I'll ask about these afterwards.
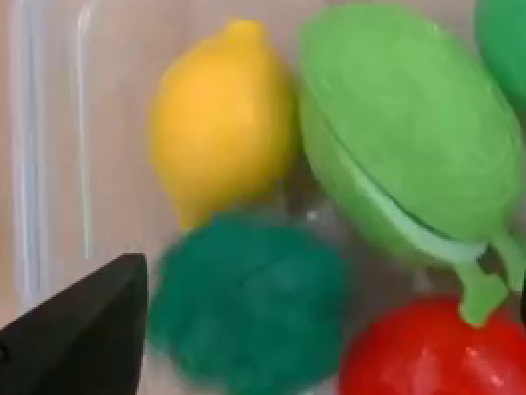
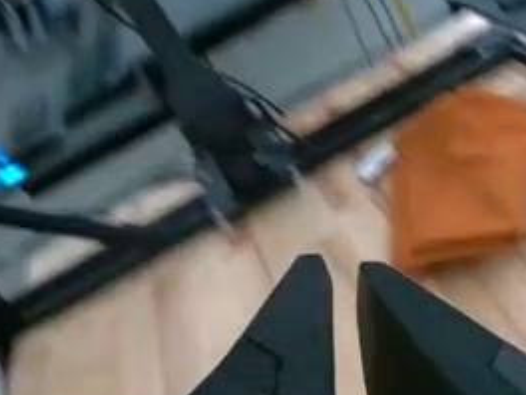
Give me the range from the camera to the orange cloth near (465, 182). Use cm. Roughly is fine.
The orange cloth near (465, 182) sits about 63 centimeters away.
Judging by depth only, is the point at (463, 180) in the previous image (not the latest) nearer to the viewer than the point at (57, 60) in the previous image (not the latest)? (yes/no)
Yes
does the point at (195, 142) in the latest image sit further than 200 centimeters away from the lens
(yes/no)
No
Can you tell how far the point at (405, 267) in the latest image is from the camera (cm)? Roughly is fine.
59 centimeters from the camera.
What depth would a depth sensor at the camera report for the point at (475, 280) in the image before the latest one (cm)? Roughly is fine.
Approximately 15 centimeters.
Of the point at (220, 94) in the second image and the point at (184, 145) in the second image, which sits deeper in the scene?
The point at (184, 145) in the second image is deeper.
